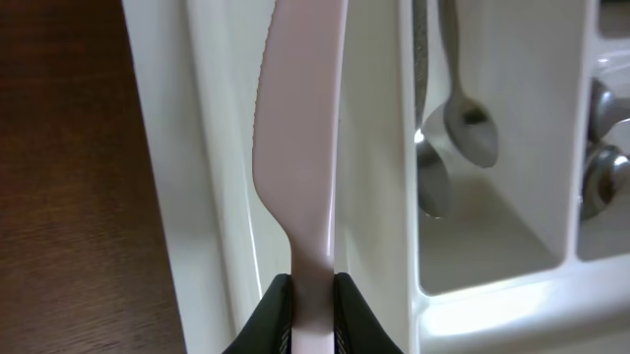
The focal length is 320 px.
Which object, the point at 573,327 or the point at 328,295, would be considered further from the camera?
the point at 573,327

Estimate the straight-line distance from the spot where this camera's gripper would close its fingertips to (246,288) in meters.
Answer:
0.09

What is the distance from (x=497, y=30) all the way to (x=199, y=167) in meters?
0.17

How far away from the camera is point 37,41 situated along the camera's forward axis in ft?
0.44

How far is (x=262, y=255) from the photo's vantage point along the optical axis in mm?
172

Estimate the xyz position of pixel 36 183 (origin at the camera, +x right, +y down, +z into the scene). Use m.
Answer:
(-0.127, 0.003, 0.144)

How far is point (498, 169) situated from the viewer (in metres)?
0.18

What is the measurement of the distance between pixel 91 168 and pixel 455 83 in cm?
19.0

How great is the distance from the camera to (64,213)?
149mm

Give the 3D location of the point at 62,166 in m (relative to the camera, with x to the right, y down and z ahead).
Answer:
(-0.116, -0.005, 0.145)

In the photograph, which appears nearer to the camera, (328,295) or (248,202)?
(328,295)

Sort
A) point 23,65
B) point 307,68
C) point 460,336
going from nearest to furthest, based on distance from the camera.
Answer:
point 307,68, point 23,65, point 460,336

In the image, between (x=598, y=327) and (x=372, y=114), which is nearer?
(x=372, y=114)

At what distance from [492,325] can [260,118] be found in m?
0.21

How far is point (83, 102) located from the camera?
0.468 feet

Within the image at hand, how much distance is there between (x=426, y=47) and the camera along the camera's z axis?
0.17 meters

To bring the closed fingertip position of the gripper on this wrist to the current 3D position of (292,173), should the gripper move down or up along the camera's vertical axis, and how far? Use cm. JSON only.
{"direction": "up", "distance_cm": 3.5}

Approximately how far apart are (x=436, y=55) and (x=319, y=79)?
0.388 ft

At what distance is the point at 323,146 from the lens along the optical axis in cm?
8.6

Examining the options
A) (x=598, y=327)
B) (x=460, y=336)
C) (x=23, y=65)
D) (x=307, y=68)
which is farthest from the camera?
(x=598, y=327)

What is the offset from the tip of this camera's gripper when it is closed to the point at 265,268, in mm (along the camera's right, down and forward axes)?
(-27, 16, 78)

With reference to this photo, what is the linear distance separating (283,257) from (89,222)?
9.6cm

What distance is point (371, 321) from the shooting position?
6.5 cm

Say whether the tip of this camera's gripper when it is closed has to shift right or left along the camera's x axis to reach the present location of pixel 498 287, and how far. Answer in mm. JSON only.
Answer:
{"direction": "right", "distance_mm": 89}

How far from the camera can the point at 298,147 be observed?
0.09 metres

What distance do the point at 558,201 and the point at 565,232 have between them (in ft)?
0.05

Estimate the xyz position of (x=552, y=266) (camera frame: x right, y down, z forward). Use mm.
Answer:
(116, 44, 155)
